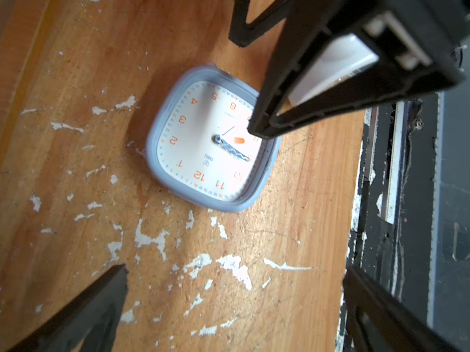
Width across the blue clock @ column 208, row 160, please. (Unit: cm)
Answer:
roughly 9.4 centimeters
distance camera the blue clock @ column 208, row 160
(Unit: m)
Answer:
The camera is 0.168 meters from the blue clock @ column 208, row 160.
